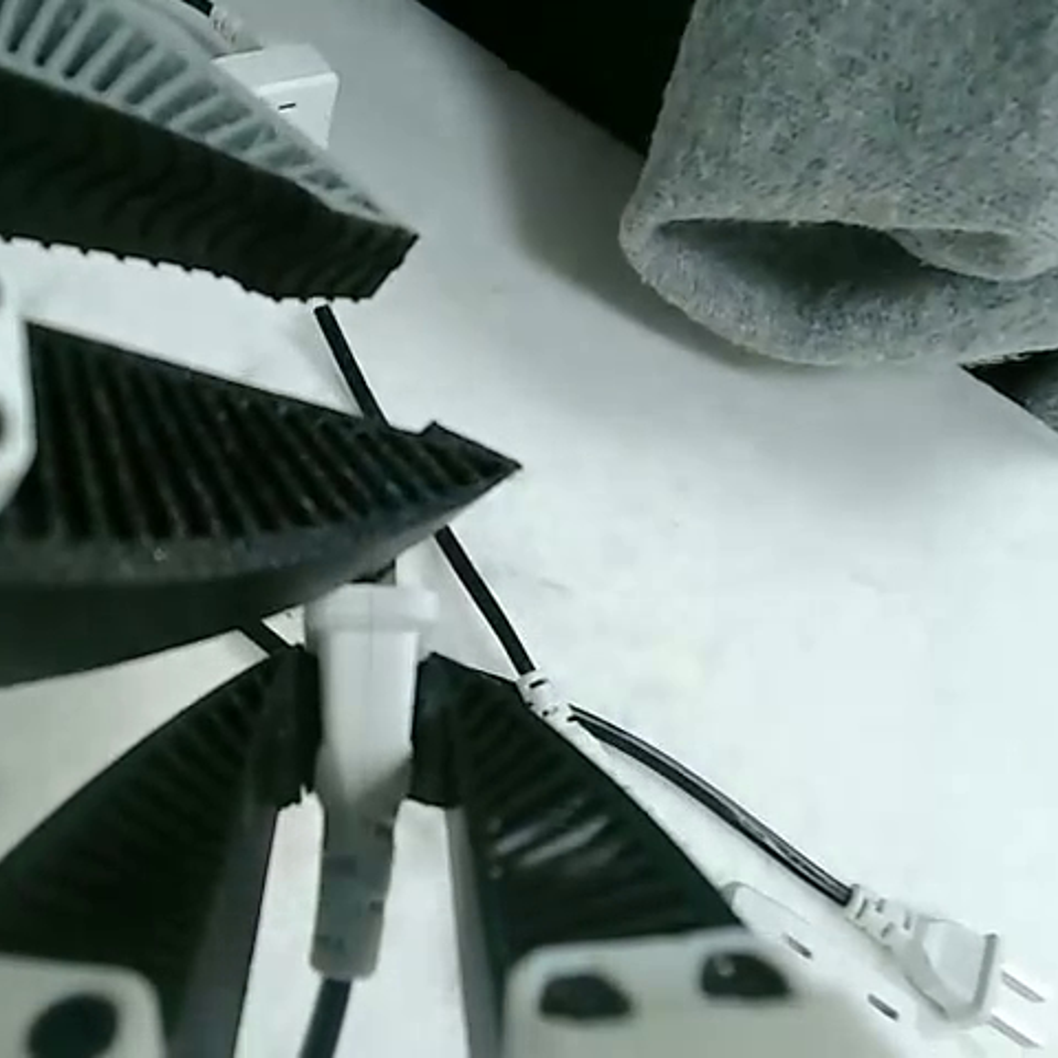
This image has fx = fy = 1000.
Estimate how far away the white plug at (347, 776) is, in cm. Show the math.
True size ≈ 4.8 cm
Edges: (321, 972), (373, 585)
Size in pixels = √((373 − 321)² + (972 − 585)²) = 390 px
Depth = focal length × true size / size in pixels = 1000 × 4.8 / 390 = 12.3 cm
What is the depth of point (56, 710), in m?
0.222
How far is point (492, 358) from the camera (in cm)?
34.0
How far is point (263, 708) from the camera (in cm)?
11.8
